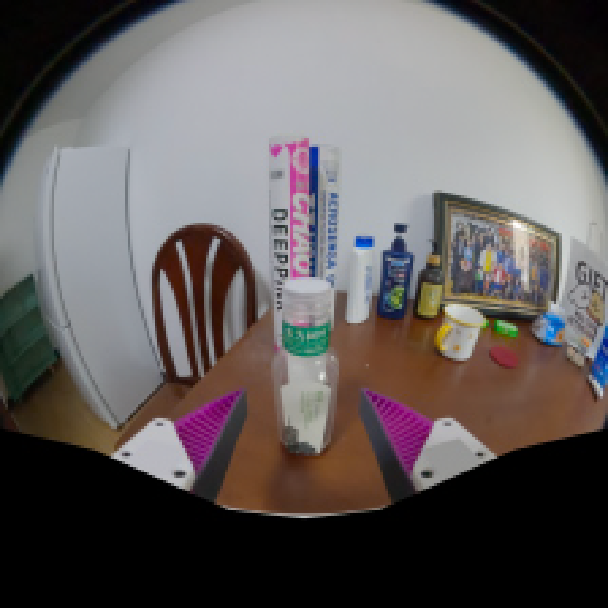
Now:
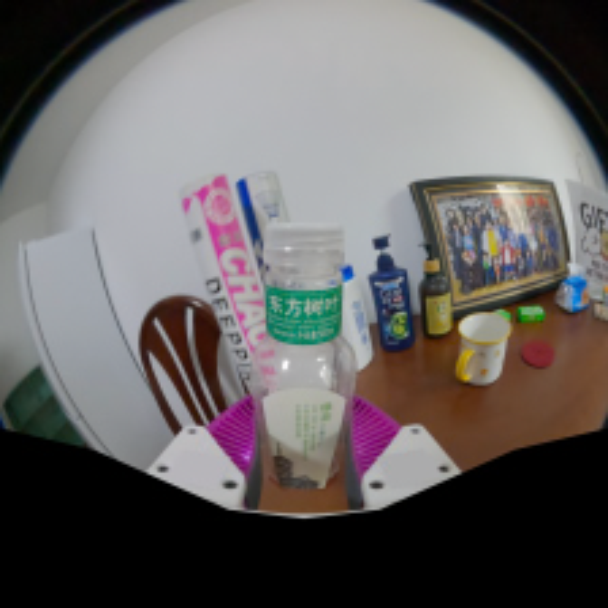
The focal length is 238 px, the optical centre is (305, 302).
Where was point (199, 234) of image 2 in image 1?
[281, 174]
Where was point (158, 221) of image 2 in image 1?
[204, 156]
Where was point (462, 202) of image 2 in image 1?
[473, 220]
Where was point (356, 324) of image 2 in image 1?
[364, 284]
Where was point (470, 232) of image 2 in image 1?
[472, 246]
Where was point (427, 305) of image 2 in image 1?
[422, 289]
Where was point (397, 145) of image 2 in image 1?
[434, 158]
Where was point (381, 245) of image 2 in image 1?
[399, 230]
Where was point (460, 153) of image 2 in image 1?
[484, 182]
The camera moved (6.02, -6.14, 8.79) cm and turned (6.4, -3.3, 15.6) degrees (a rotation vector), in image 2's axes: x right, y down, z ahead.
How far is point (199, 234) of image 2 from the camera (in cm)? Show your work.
Same point in image 1: (281, 174)
Lens distortion: too large to triangulate
Depth by eye ≈ 24.7 cm
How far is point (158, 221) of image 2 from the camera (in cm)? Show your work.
Same point in image 1: (204, 156)
Lens distortion: too large to triangulate
Depth by eye ≈ 67.4 cm
